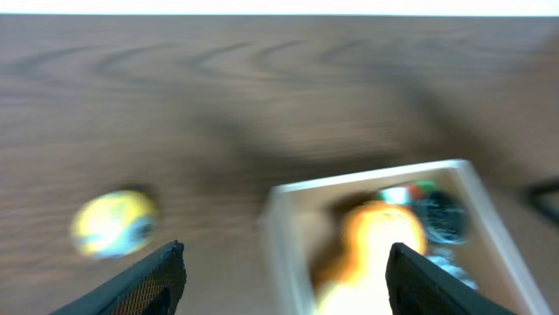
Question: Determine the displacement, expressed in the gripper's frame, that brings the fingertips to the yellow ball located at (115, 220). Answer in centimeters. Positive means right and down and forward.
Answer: (-13.6, 7.5, 11.5)

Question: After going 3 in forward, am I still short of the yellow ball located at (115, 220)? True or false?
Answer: True.

